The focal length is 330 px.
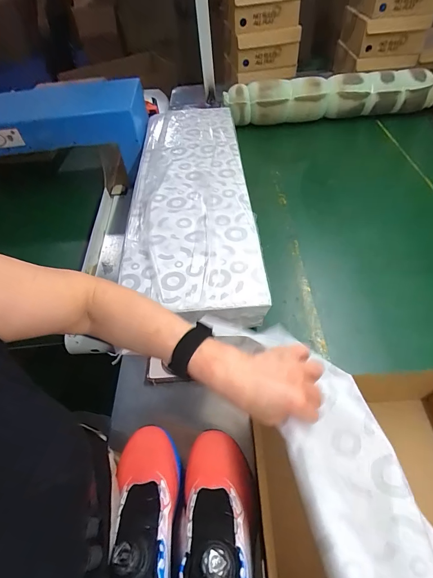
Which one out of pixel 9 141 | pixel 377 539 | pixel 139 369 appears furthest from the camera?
pixel 9 141

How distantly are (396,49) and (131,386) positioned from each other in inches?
60.62

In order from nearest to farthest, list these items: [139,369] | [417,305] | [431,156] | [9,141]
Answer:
[139,369] < [417,305] < [9,141] < [431,156]

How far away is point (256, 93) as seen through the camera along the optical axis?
3.969 ft

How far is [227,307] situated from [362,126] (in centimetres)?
108.2

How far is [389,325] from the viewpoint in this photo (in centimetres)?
77.2

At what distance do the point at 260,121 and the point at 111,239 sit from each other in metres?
0.74

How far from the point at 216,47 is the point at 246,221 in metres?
1.25

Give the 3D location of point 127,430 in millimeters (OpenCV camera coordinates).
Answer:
(-155, 247, 567)

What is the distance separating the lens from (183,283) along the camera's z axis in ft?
2.08

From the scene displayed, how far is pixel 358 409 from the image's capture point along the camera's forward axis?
1.427ft

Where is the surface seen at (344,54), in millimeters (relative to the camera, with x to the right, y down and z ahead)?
(579, -1056, 1479)

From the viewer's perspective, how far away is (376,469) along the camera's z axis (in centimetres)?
38.7

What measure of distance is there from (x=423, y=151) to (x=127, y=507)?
1.48 meters

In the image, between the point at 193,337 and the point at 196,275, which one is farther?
the point at 196,275

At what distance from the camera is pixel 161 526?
1.237ft

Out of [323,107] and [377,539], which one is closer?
[377,539]

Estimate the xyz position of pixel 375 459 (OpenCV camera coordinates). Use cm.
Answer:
(19.5, 20.9, 39.4)

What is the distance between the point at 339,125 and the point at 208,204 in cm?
84.2

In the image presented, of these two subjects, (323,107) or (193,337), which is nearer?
(193,337)

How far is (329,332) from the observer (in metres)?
0.81

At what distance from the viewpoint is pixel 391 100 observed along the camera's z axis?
1.23 meters

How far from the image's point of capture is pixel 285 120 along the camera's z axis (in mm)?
1278
